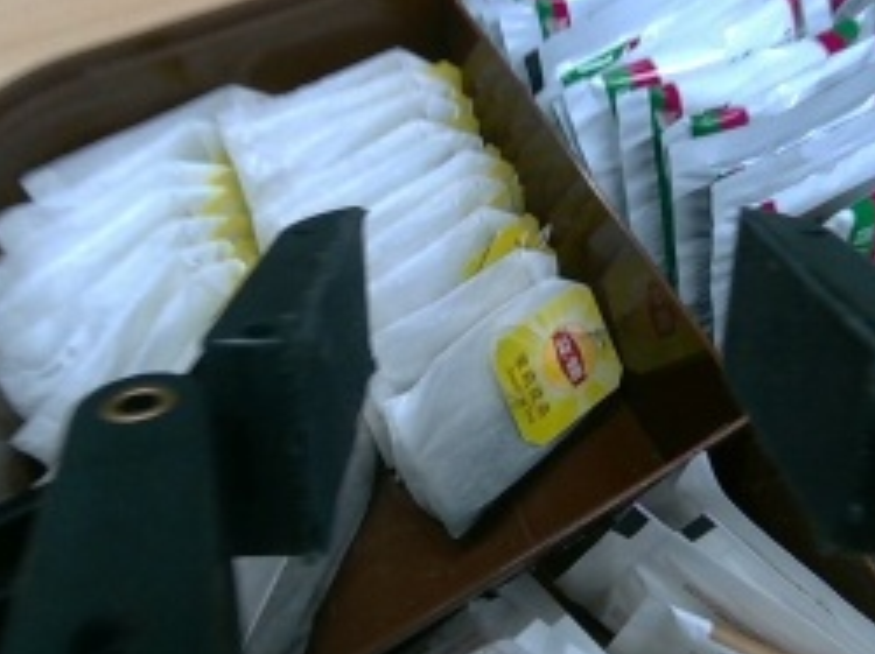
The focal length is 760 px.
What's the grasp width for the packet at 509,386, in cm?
3.3 cm
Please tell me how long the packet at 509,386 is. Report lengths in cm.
5.6 cm
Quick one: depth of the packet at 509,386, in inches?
6.5 in
